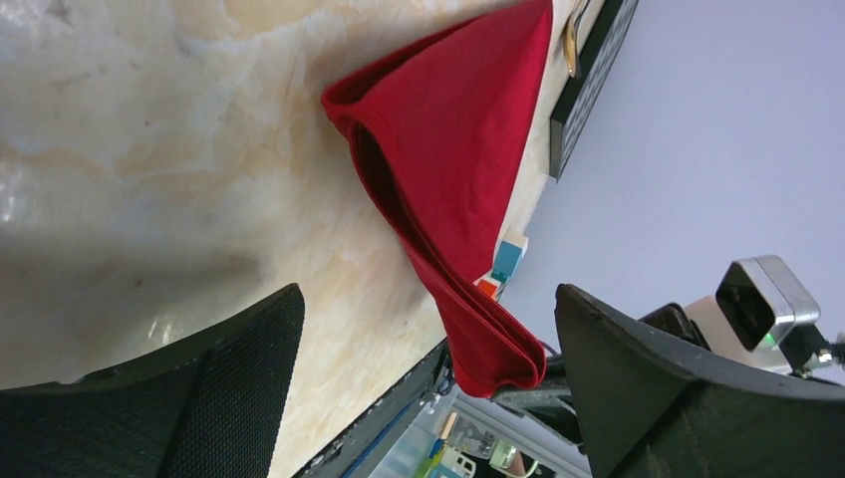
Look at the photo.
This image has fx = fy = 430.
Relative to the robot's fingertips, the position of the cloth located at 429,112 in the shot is higher.
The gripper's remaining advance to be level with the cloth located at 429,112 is 9.2 cm.
